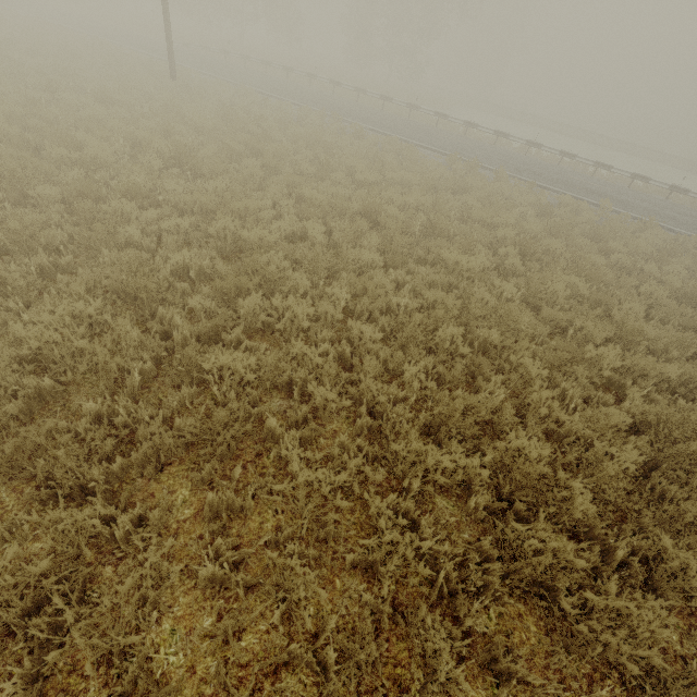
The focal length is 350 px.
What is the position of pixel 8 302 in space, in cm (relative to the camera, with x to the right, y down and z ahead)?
(-421, -57, 431)

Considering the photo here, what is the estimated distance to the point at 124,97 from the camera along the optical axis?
11531mm

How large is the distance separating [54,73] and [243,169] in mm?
10841

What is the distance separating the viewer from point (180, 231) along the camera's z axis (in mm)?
6355

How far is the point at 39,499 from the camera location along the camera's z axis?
2.88m

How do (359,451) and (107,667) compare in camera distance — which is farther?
(359,451)

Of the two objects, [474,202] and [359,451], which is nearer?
[359,451]

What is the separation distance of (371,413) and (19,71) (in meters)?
16.7

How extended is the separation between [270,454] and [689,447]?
504 centimetres

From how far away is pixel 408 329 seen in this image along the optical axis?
5070 mm

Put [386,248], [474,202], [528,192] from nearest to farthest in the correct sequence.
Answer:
[386,248]
[474,202]
[528,192]

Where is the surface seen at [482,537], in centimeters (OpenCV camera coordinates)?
(137, 193, 356)

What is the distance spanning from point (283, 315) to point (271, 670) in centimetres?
396

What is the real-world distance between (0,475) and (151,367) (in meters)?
1.59

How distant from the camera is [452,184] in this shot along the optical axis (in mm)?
12164

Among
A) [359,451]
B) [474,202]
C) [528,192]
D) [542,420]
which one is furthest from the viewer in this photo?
[528,192]

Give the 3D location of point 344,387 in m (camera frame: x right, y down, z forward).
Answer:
(-0.05, 0.52, 4.71)

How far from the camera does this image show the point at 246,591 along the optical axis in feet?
9.31

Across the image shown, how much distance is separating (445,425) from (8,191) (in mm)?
8068

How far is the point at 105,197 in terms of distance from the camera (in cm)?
690

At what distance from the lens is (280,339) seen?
5.17m

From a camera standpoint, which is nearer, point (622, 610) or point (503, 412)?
point (622, 610)

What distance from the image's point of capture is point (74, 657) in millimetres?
2381
